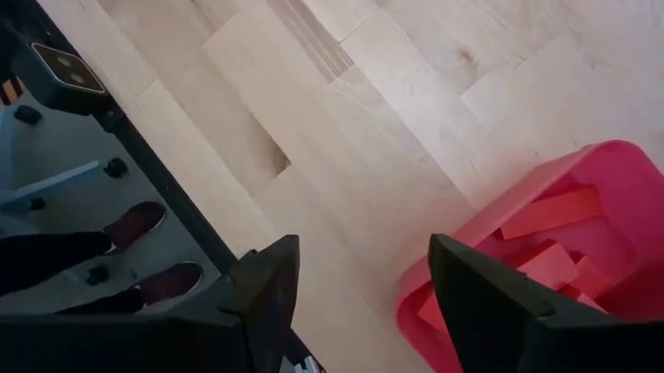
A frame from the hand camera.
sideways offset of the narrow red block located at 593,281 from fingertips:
right: 19.2 centimeters
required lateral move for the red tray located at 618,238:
right
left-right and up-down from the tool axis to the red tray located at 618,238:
right: 21.5 centimeters, down: 7.4 centimeters
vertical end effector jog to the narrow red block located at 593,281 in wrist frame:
down: 10.3 centimeters
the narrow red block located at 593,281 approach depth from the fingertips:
12.1 centimeters
